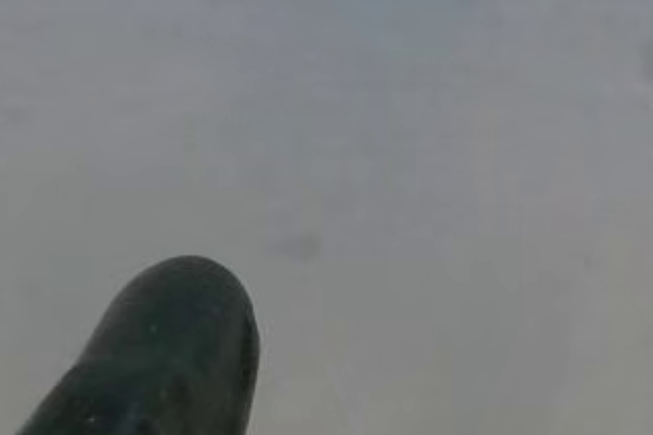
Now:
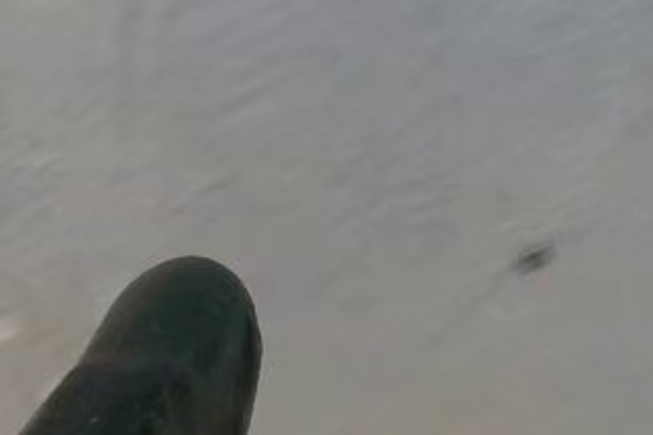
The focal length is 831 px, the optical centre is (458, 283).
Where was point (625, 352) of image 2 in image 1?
out of view
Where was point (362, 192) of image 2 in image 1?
out of view
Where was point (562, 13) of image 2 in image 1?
out of view
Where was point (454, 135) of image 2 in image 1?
out of view
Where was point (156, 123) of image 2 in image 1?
out of view
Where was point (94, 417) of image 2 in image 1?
on the gripper
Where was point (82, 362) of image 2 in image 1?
on the gripper
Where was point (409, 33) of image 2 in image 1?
out of view
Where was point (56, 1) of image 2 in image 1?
out of view
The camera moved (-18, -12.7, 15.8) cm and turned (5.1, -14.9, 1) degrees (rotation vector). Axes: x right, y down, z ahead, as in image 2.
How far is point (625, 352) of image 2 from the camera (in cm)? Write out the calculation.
In image 1: out of view, so can't triangulate
Depth by eye ≈ 23.8 cm
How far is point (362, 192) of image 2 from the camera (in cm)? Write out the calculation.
In image 1: out of view, so can't triangulate
Depth by eye ≈ 21.9 cm
